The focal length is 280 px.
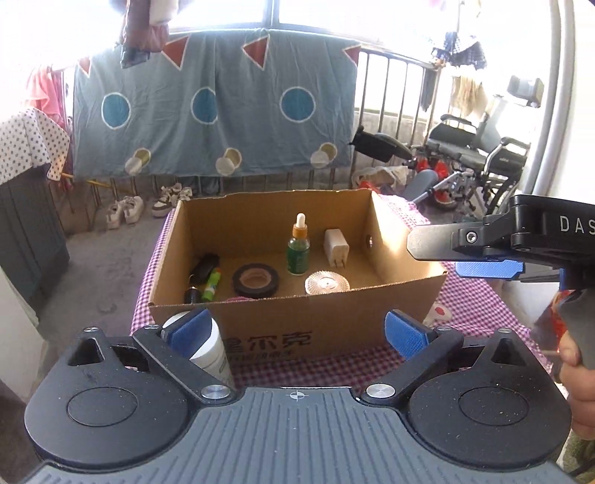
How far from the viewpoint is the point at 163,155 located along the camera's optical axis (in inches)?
55.14

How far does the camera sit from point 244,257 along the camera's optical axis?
441 mm

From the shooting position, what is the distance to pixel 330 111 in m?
1.485

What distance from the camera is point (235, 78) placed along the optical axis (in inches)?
49.85

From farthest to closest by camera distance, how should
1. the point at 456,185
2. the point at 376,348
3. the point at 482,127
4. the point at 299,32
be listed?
the point at 482,127 → the point at 299,32 → the point at 456,185 → the point at 376,348

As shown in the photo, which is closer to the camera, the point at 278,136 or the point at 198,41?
the point at 198,41

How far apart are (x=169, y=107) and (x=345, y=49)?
40.47 inches

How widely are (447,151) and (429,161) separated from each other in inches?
11.11

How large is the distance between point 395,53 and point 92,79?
70.39 inches

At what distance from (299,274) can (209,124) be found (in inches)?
50.58

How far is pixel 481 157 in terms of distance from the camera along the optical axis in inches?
46.64

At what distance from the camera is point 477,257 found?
0.116 metres

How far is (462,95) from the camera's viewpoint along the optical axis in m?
1.547

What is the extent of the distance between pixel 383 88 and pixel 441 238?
1744 mm

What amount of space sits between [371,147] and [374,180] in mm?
463

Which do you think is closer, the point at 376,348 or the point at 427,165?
the point at 376,348

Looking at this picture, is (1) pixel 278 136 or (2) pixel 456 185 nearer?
(2) pixel 456 185

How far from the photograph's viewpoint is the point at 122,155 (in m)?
1.318

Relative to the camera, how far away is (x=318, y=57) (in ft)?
4.232

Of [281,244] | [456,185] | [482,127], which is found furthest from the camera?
[482,127]

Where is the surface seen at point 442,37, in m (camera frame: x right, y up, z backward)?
(0.778, 1.124, -1.039)

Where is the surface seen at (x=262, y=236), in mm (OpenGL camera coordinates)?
(-56, 14, -430)

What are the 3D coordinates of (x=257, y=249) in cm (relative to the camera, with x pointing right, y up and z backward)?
(-6.5, -0.6, -44.1)
